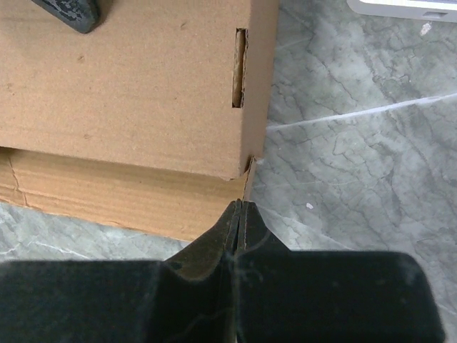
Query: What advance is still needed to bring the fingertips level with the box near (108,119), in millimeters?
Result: Approximately 24 mm
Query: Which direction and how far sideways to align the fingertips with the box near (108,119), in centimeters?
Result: Left by 6.0 cm
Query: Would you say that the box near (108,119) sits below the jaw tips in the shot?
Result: No
